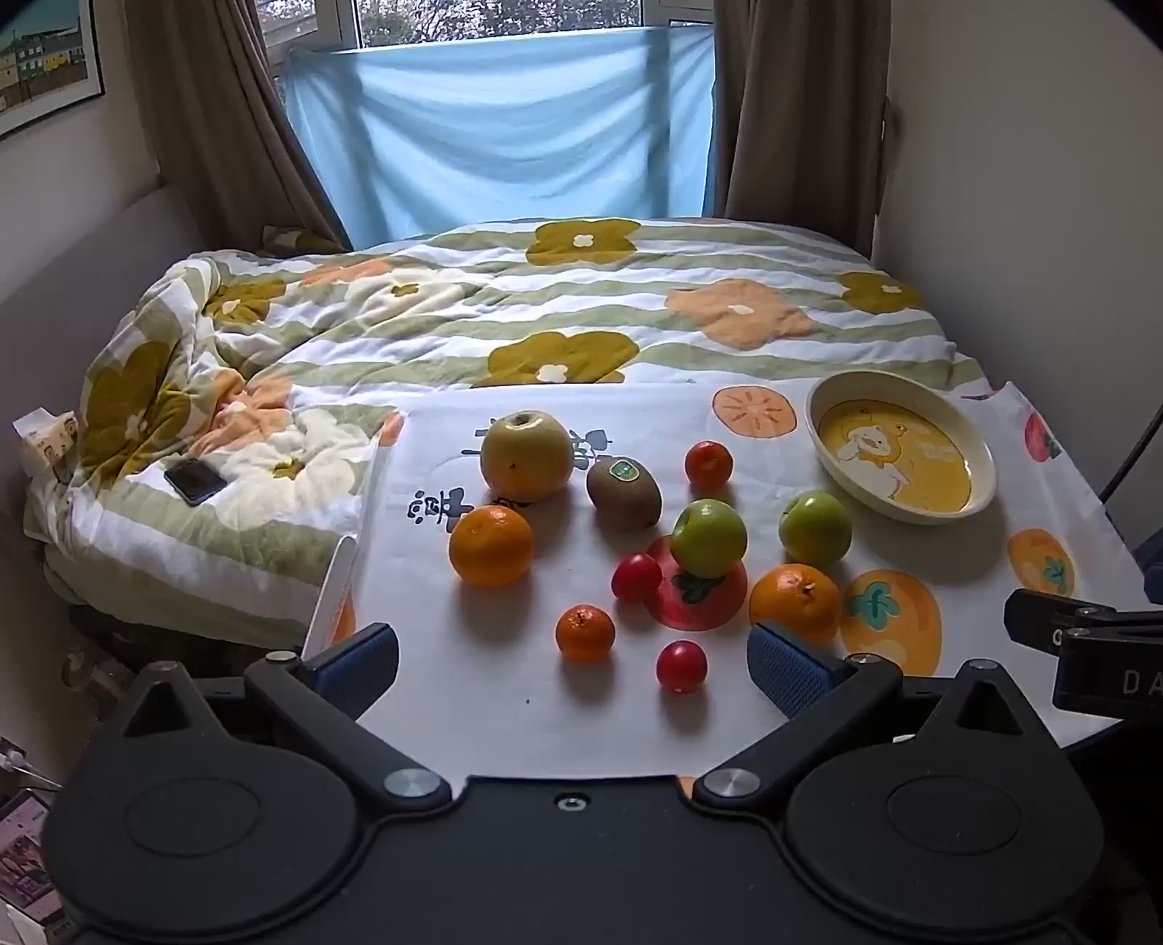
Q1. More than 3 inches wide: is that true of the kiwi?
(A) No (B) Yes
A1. A

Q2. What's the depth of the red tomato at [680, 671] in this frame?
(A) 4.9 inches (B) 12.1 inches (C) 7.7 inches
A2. B

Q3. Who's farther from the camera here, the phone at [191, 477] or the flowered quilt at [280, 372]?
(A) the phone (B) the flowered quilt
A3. B

